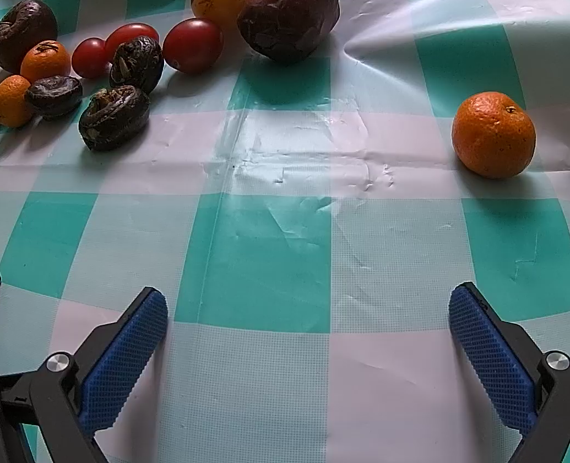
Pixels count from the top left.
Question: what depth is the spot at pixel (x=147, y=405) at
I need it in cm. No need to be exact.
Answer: 10 cm.

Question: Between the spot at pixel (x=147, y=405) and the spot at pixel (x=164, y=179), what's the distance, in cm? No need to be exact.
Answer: 10 cm.

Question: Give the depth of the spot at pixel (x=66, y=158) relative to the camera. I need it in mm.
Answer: 167 mm.

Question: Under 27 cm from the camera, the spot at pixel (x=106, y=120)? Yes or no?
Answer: Yes.

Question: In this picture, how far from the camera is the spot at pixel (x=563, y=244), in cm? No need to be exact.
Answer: 12 cm.

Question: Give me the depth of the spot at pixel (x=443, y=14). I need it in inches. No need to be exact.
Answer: 6 in.

